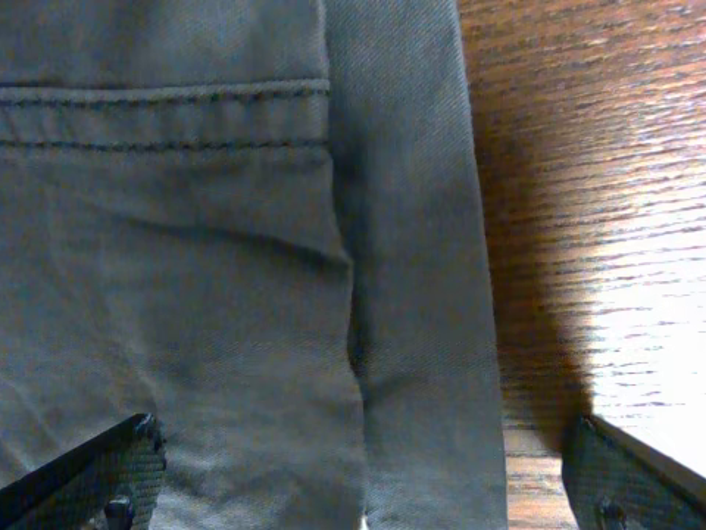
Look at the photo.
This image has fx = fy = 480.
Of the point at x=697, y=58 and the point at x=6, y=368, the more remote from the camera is the point at x=6, y=368.
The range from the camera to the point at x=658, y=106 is 8 cm.
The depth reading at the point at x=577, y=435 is 9 cm.
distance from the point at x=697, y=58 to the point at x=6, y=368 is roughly 16 cm
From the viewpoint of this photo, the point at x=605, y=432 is 8 cm away.
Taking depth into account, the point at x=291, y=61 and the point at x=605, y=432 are 8 cm apart.
